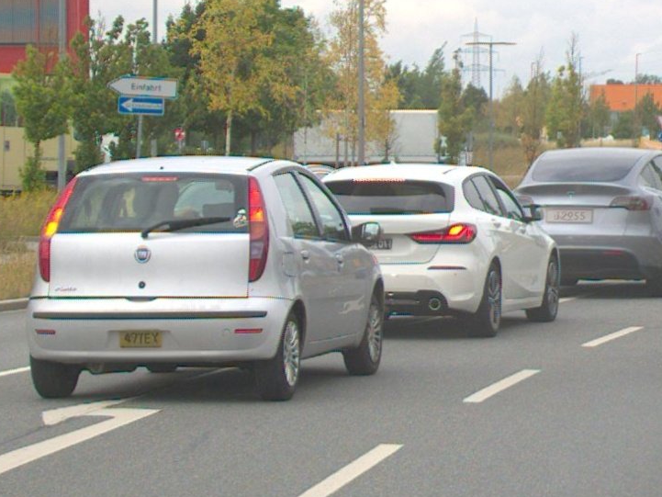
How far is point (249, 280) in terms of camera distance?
60.9ft

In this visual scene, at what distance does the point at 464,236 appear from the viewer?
2551cm

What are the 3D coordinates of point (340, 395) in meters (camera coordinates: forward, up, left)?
(19.70, -0.91, -0.06)

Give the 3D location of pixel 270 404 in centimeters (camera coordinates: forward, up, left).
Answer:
(1886, -93, 36)

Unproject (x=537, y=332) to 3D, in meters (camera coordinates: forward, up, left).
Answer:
(26.92, -0.71, -1.77)

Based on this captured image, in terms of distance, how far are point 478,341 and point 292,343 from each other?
23.1 ft

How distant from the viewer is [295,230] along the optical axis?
61.1 ft

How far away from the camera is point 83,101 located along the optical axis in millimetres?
73161

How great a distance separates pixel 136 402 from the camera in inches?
740

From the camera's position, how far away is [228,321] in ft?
60.6

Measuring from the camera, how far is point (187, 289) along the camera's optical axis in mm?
18550

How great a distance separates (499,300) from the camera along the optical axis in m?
25.5

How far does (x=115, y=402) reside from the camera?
62.1ft
